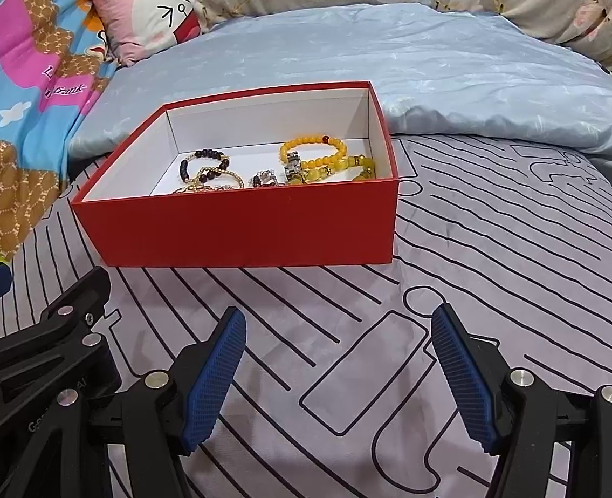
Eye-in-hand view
1. Which is closer to the camera if you compare the red box at pixel (251,227) and point (115,398)?
point (115,398)
2. Which would the camera see as farther away: point (64,168) or point (210,66)?
point (210,66)
3. i need the depth for point (520,28)
(Unit: cm) Number only.
74.8
